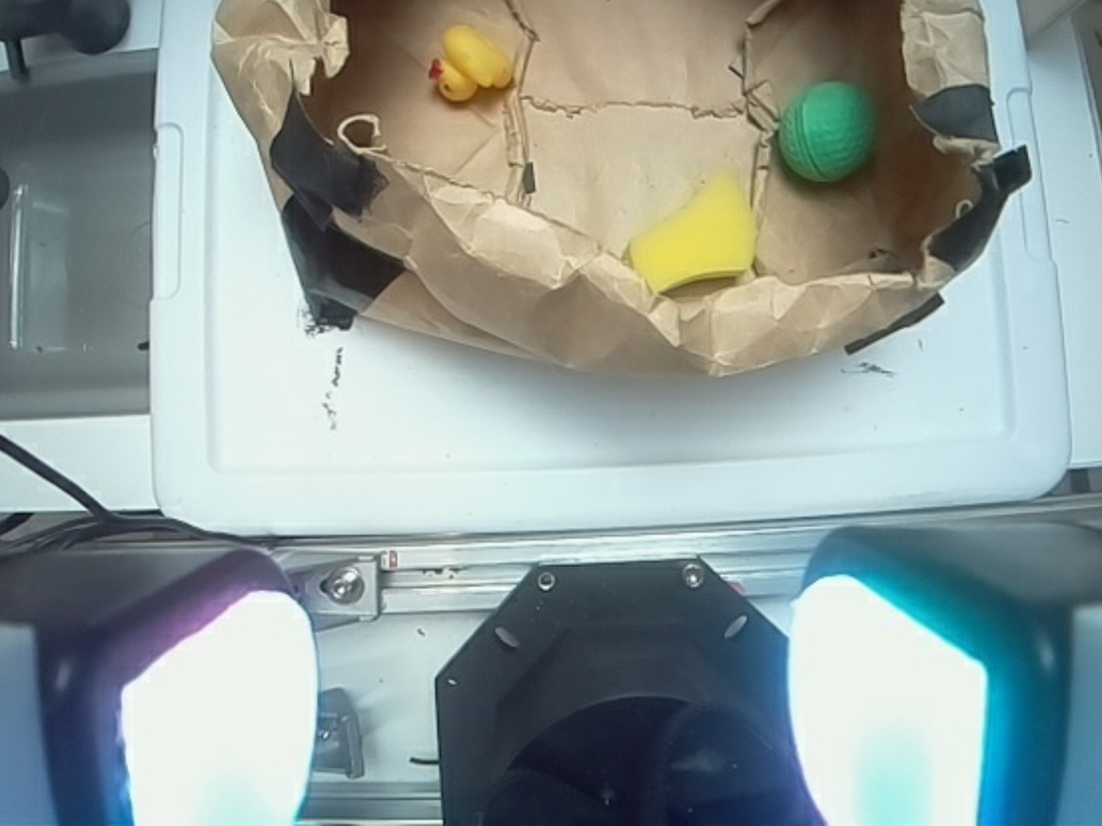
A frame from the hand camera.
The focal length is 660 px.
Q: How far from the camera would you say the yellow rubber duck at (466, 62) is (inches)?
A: 11.3 in
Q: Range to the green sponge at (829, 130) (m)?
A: 0.263 m
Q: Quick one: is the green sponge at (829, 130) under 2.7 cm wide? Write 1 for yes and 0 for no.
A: 0
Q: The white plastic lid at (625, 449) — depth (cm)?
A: 28.6 cm
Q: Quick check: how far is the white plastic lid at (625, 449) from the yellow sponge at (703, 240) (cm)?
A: 9.5 cm
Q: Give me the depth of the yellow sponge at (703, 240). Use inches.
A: 10.7 in
